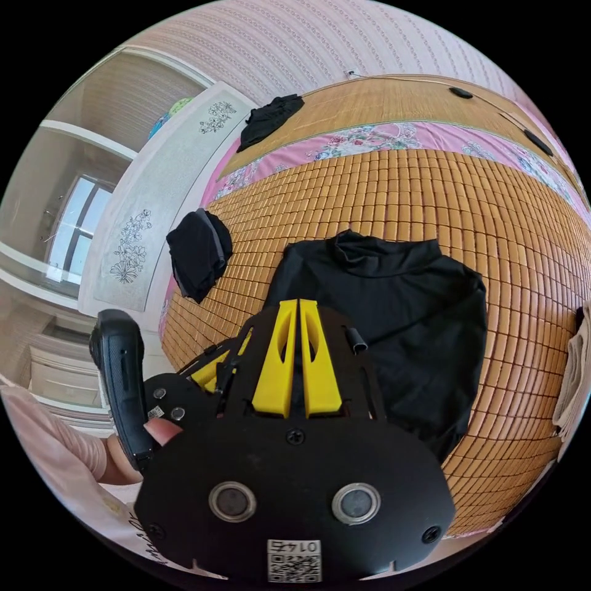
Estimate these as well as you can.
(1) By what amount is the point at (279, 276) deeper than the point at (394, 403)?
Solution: Measured from the camera, the point at (279, 276) sits behind the point at (394, 403) by 17.5 cm.
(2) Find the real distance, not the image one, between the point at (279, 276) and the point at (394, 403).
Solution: A straight line from the point at (279, 276) to the point at (394, 403) would be 36.1 cm long.
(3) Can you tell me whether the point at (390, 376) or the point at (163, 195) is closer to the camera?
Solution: Out of the point at (390, 376) and the point at (163, 195), closest to the camera is the point at (390, 376).
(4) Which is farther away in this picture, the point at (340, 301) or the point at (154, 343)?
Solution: Comparing the point at (154, 343) and the point at (340, 301), the more distant object is the point at (154, 343).
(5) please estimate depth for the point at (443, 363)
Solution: Along the camera's viewing axis, the point at (443, 363) is 21.2 cm out.
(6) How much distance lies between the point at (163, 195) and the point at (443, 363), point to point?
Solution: The point at (163, 195) and the point at (443, 363) are 151.9 cm apart.
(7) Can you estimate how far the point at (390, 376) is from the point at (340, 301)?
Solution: The 3D distance between the point at (340, 301) and the point at (390, 376) comes to 17.3 cm.
